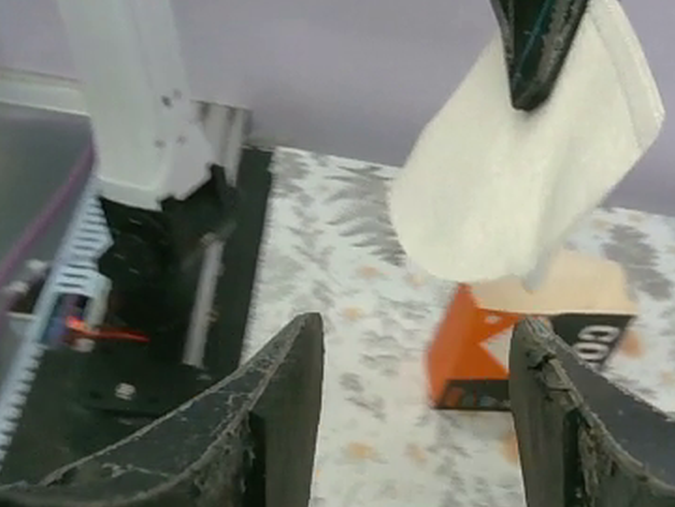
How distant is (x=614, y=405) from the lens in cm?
9.4

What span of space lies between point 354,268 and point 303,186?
12.4 centimetres

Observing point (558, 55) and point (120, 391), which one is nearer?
point (558, 55)

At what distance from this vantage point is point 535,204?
0.596 ft

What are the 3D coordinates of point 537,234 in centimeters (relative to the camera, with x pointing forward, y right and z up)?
(17.7, 5.0, 0.5)

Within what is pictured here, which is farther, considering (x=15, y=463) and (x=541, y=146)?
(x=15, y=463)

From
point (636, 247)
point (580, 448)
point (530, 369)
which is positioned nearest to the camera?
point (580, 448)

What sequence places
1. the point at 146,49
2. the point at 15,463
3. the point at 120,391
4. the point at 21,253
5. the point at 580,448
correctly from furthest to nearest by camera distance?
the point at 21,253
the point at 120,391
the point at 15,463
the point at 146,49
the point at 580,448

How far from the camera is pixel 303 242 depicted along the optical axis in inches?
28.25

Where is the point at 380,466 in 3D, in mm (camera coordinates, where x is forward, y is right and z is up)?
(555, 33, -161)

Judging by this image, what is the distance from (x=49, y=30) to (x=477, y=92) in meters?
0.673

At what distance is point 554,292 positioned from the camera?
0.542 meters

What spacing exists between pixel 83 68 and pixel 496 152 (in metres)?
0.325

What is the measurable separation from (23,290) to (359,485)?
0.309 metres

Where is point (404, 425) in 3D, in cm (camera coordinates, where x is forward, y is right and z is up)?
(58.6, 5.5, -13.8)

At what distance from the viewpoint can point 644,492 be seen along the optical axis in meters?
0.063

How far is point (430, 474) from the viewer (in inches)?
21.95

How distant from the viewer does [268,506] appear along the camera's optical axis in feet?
0.330

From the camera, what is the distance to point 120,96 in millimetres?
458

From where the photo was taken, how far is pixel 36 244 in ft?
2.152

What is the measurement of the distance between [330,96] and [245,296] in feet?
0.945

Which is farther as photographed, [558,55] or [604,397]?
[558,55]

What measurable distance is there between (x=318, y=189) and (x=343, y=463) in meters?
0.317
